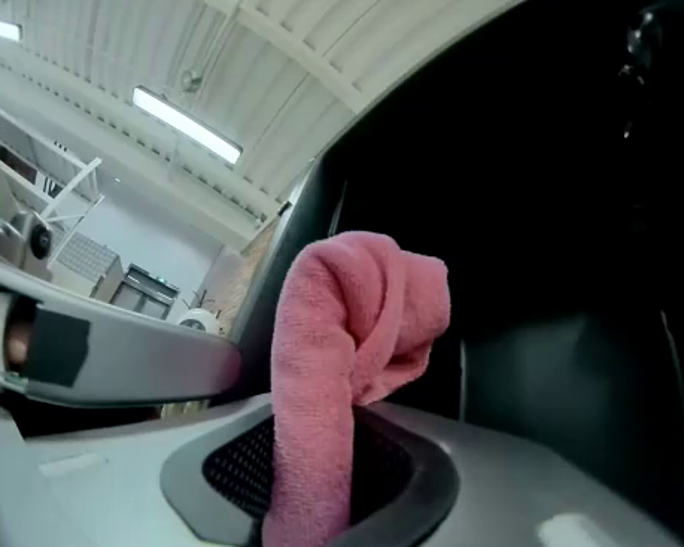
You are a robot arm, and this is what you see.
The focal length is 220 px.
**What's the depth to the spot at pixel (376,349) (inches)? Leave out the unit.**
3.2

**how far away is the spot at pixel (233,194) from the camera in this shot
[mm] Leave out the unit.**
2608

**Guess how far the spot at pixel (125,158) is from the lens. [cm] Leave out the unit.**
185.3

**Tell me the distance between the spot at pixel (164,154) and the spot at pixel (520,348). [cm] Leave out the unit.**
342.2

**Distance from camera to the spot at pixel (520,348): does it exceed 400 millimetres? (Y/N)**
N

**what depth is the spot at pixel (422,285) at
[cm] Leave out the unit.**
9.9

